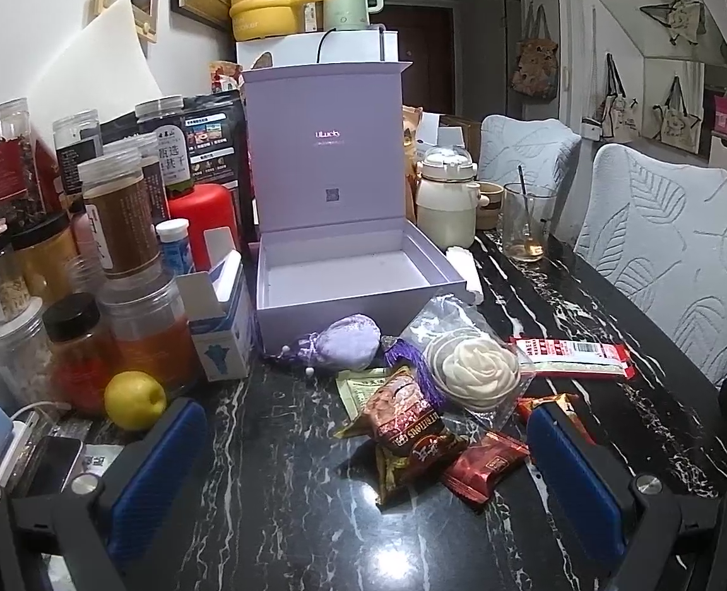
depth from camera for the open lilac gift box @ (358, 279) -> Depth: 0.528 metres.
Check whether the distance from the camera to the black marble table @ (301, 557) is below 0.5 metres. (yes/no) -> Yes
